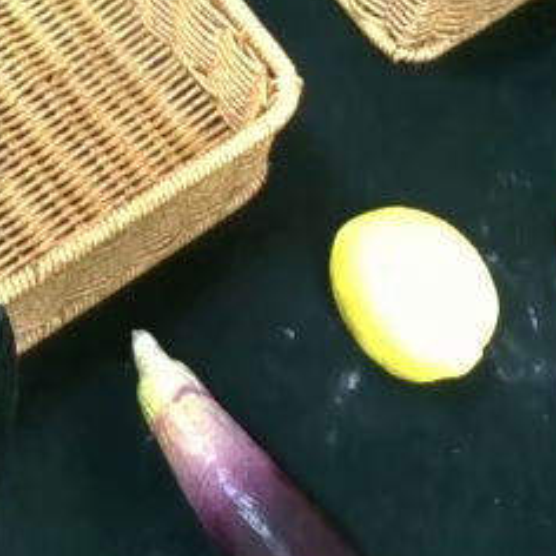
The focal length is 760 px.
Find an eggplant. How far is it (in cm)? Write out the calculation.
Location: (267, 526)
Edges: (217, 545), (295, 486)
Apparent size = √((295 - 217)² + (545 - 486)²) = 98 px
Physical size ≈ 3.9 cm
Distance from the camera = focal length · physical size / apparent size = 760 · 3.9 / 98 = 30.2 cm
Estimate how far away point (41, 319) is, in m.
0.316
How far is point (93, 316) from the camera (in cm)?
34.3
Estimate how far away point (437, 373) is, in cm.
32.2
